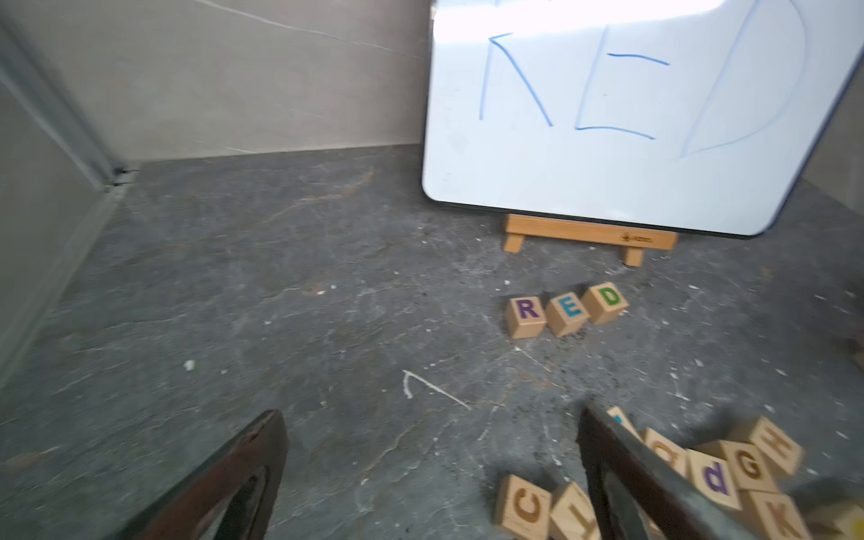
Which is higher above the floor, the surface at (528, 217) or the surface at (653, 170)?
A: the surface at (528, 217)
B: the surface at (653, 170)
B

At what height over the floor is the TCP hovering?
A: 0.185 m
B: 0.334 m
A

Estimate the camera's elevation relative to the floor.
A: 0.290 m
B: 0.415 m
A

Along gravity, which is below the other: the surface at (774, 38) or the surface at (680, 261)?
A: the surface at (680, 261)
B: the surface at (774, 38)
A

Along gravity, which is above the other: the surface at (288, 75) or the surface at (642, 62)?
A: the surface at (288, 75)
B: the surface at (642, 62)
B

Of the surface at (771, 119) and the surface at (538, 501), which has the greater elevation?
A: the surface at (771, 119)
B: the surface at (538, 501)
A

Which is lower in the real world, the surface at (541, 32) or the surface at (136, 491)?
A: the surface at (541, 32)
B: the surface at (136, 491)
B

